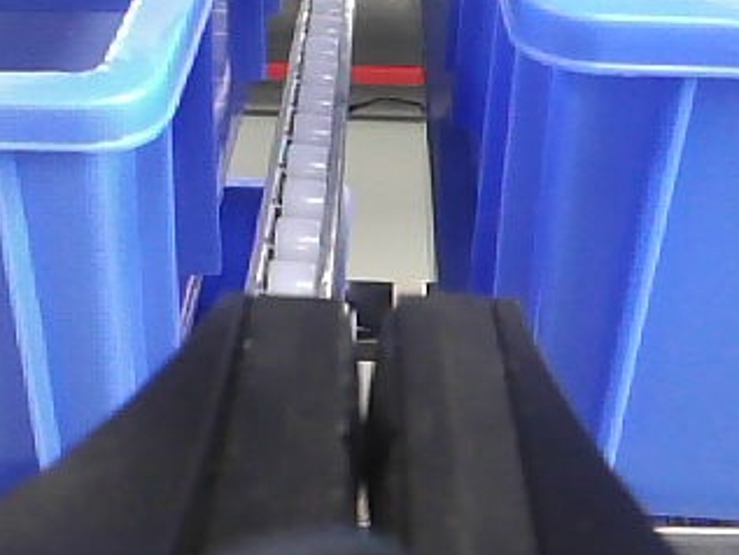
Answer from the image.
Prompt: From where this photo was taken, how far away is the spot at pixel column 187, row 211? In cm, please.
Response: Looks like 41.1 cm.

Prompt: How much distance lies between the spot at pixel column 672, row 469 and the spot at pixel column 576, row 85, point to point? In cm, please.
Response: Approximately 14.1 cm.

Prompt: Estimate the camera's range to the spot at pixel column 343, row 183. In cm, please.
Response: Estimated at 56.9 cm.

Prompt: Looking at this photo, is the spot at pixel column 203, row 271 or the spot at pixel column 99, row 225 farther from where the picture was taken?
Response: That's the spot at pixel column 203, row 271.

